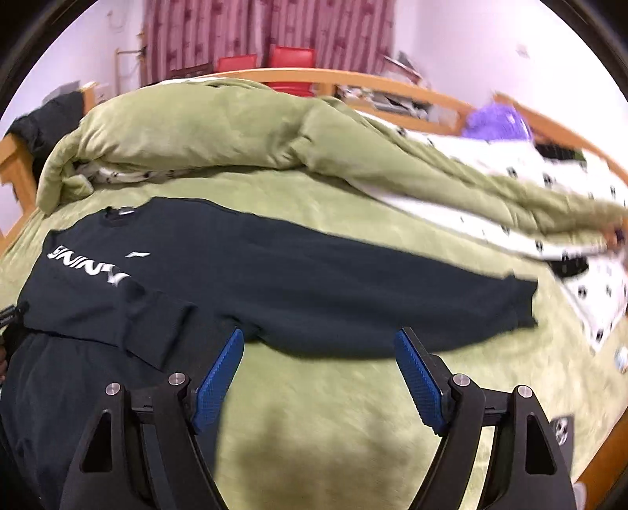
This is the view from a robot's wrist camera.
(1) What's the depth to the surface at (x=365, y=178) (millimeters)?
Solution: around 456 mm
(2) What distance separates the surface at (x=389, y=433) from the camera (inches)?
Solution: around 7.1 in
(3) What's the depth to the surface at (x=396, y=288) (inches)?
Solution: around 11.7 in
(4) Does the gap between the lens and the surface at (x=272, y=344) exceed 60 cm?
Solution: no
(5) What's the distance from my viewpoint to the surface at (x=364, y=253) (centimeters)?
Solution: around 33.4 cm
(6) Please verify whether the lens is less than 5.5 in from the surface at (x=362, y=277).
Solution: no
